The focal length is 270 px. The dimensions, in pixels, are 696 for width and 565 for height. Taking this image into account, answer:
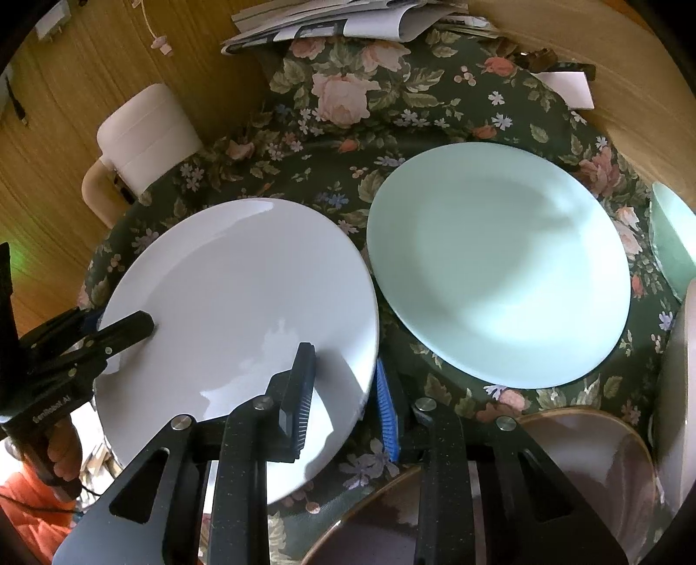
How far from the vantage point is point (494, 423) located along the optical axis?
0.06m

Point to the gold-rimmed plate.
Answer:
(587,452)

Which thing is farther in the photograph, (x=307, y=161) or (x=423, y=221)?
(x=307, y=161)

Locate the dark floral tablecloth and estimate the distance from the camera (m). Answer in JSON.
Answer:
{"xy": [348, 143], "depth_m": 0.220}

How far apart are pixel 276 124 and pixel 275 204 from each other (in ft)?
0.43

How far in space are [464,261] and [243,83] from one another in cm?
29.7

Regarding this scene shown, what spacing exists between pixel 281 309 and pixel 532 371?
0.13m

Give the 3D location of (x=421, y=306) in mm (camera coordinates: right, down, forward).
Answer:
(40, 9, 128)

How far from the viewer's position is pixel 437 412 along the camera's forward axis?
70 millimetres

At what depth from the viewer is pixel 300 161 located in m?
0.23

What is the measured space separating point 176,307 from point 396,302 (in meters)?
0.14

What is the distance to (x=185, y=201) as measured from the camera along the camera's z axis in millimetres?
192

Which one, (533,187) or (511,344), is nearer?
(511,344)

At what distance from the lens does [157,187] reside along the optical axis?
0.17 m

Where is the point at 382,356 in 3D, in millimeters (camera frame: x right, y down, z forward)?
(17, 28, 105)

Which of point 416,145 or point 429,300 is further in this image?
point 416,145

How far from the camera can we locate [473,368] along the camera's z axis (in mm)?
102

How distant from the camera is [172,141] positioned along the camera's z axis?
164 mm

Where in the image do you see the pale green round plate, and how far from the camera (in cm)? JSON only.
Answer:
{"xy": [496, 269], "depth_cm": 13.5}

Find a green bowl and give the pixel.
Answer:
(672,244)

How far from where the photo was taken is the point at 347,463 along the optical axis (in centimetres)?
9.9
